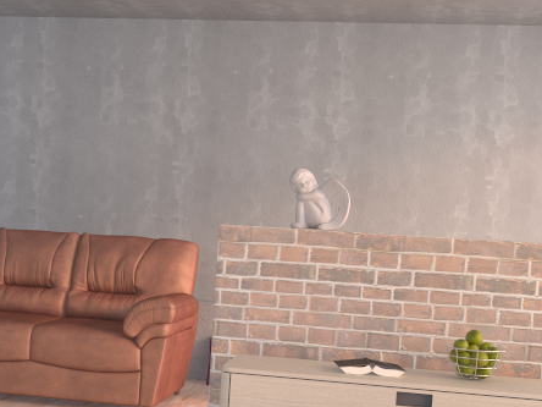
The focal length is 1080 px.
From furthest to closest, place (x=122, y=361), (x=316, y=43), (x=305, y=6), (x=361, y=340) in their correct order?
(x=316, y=43), (x=305, y=6), (x=122, y=361), (x=361, y=340)

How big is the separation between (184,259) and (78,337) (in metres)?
0.99

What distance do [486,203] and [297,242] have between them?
3773mm

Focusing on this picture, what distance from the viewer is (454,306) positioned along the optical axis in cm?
373

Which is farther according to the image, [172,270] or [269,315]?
[172,270]

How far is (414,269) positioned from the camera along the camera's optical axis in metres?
3.75

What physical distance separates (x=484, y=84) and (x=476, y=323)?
153 inches

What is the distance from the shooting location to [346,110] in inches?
294

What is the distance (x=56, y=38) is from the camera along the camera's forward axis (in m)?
7.70

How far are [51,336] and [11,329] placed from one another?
24cm

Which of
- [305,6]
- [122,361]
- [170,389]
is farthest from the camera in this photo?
[305,6]

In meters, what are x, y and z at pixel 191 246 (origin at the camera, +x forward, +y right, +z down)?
(6.64, -0.49, 0.26)

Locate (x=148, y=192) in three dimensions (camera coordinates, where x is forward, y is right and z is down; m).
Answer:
(7.59, -0.86, -0.08)

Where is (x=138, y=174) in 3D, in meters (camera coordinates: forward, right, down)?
(7.60, -0.93, -0.21)

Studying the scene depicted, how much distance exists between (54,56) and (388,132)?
94.9 inches

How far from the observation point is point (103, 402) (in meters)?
5.81

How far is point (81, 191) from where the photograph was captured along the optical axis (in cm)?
765

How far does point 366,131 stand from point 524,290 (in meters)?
3.81

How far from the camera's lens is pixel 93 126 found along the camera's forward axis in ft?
25.1

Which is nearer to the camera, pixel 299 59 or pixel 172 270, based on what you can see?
pixel 172 270

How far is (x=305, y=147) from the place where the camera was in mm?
7479

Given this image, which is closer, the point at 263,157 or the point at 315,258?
the point at 315,258

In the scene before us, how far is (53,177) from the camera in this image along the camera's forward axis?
302 inches
